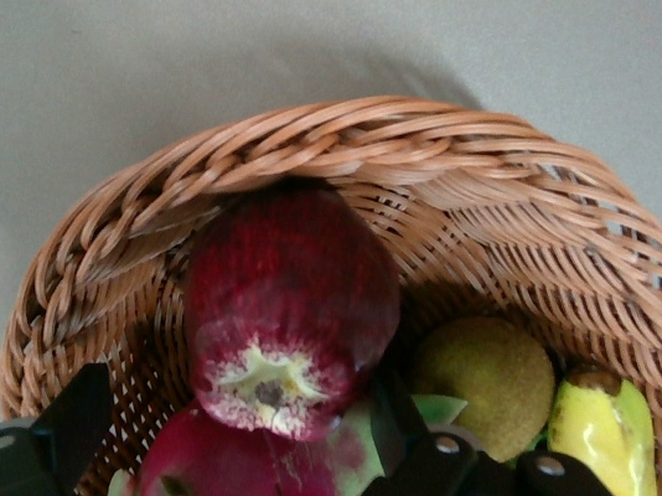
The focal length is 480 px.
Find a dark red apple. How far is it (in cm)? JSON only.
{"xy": [294, 287], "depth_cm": 12.3}
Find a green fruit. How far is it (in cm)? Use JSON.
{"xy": [481, 361], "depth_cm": 17.3}
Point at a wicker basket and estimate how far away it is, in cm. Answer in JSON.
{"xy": [501, 218], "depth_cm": 16.3}
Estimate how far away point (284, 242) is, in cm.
12.9
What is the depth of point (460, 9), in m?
0.174
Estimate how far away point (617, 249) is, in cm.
14.1
